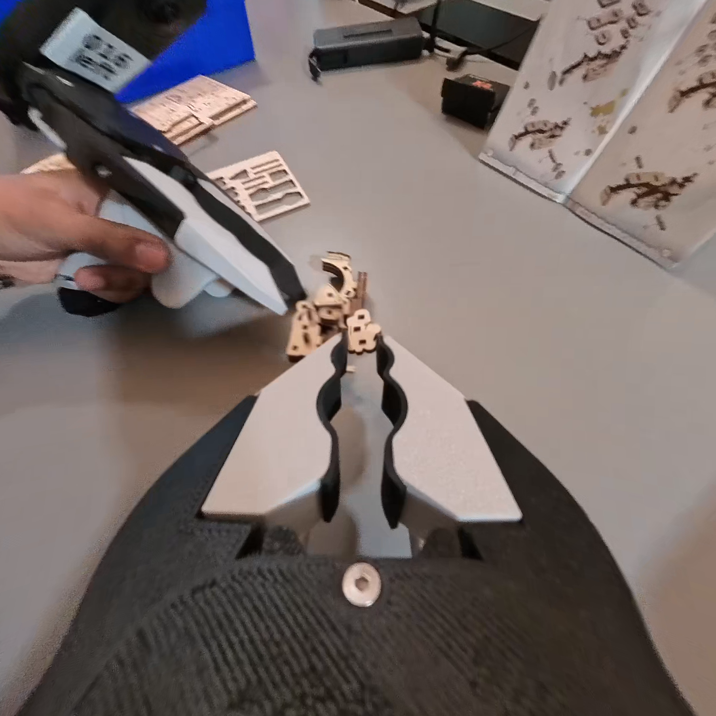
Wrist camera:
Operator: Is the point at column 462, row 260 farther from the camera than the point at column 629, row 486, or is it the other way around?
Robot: the point at column 462, row 260
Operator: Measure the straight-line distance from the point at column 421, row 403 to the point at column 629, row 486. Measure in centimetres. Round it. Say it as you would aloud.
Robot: fourteen centimetres
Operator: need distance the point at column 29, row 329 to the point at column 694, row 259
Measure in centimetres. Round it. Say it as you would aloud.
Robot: forty-seven centimetres
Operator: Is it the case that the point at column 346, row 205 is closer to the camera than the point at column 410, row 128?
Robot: yes
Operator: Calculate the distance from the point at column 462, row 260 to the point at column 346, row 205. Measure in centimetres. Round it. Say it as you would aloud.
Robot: eleven centimetres
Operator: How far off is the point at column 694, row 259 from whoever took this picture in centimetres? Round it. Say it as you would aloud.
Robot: twenty-one centimetres
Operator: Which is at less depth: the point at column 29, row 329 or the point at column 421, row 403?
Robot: the point at column 421, row 403
